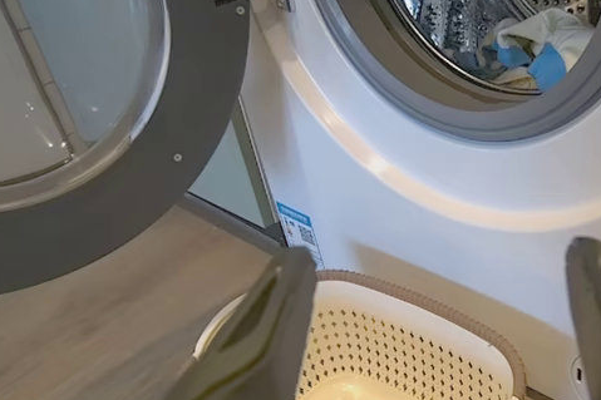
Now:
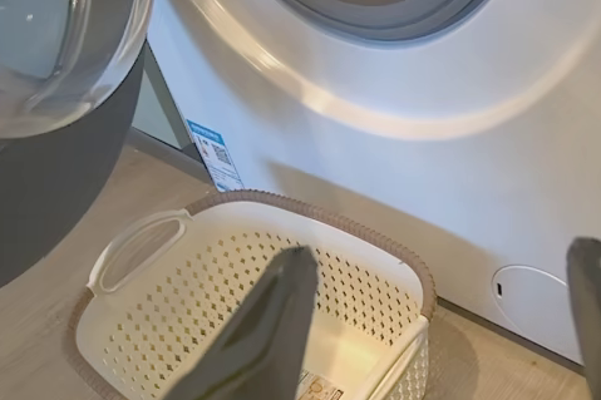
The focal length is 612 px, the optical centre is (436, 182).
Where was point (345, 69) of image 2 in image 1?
[442, 164]
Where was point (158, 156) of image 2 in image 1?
[237, 233]
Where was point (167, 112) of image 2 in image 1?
[257, 193]
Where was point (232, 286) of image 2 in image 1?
[315, 362]
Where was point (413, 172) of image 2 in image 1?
[502, 259]
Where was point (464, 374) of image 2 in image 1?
out of view
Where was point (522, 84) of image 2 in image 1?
out of view
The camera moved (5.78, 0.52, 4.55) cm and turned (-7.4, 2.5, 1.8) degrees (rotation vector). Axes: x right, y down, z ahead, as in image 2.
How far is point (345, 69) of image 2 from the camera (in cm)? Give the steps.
Same point in image 1: (442, 164)
Lens distortion: small
Without the rotation = (442, 164) rotated by (7.4, -2.5, -1.8) degrees = (413, 84)
Shift in x = 413 − 345 = 68 px
Pixels from centre = 413 − 436 = -23 px
Depth = (focal length × move right − pixels from centre × move ahead) / shift = (612 × 5.78 − (-23) × 4.55) / 68 = (3537.36 − (-104.65)) / 68 = 3642.01 / 68 = 53.6 cm
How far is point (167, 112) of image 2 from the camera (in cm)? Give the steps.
Same point in image 1: (257, 193)
Lens distortion: small
Without the rotation = (257, 193) rotated by (7.4, -2.5, -1.8) degrees = (226, 119)
Shift in x = 226 − 167 = 59 px
Pixels from centre = 226 − 436 = -210 px
Depth = (focal length × move right − pixels from centre × move ahead) / shift = (612 × 5.78 − (-210) × 4.55) / 59 = (3537.36 − (-955.5)) / 59 = 4492.86 / 59 = 76.2 cm
